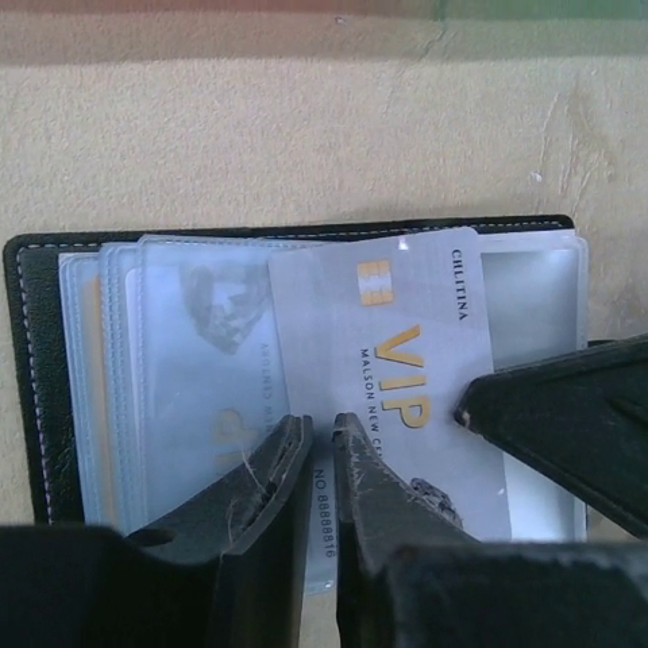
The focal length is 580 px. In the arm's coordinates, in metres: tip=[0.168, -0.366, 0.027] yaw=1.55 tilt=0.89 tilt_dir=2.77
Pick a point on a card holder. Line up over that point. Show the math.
Card holder: pixel (34, 250)
Going straight down, the gripper lands at: (299, 417)
Gap right in the image ≈ -0.066 m
Gap up in the image ≈ 0.044 m
Image right, in the arm's axes = (cos(yaw), sin(yaw)) = (cos(1.55), sin(1.55)) = (0.021, 1.000)
Image up, in the arm's axes = (-sin(yaw), cos(yaw)) = (-1.000, 0.021)
Move = gap right × image right + gap up × image up = -0.066 × (0.021, 1.000) + 0.044 × (-1.000, 0.021) = (-0.045, -0.065) m
New position = tip + move = (0.168, -0.366) + (-0.045, -0.065) = (0.123, -0.431) m
Length of the move = √((-0.045)² + (-0.065)²) = 0.079 m
Lined up before the move (within 0.02 m)? 0.079 ≥ 0.02, so no
